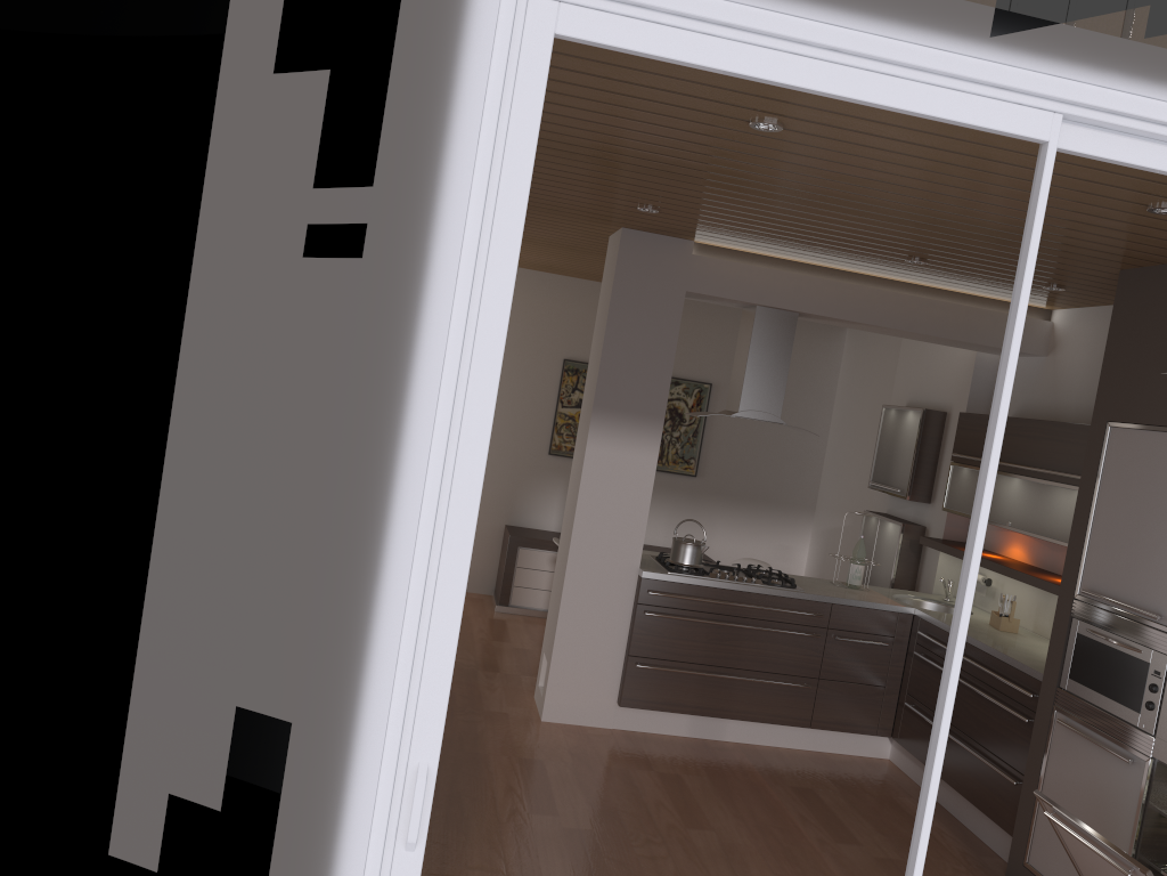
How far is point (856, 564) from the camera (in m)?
5.994
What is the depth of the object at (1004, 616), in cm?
548.9
